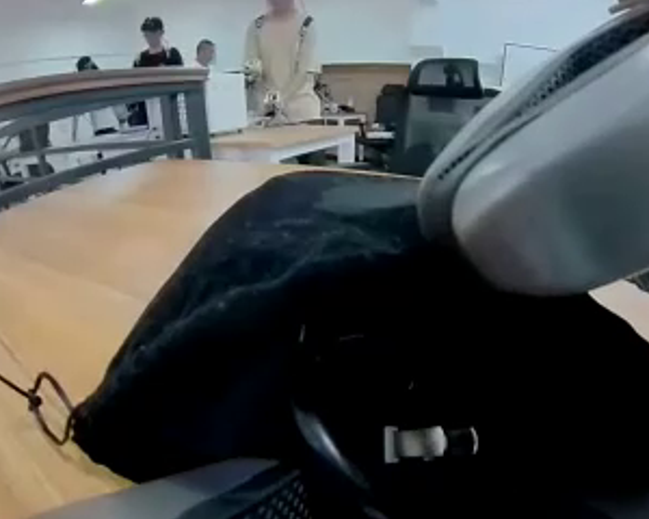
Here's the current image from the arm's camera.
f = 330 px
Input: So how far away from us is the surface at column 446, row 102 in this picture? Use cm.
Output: 131.3
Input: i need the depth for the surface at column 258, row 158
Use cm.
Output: 114.9
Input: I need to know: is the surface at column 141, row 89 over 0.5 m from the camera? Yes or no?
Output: yes
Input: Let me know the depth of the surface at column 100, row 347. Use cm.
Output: 17.5
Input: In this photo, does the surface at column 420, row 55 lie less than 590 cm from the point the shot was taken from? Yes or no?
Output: yes
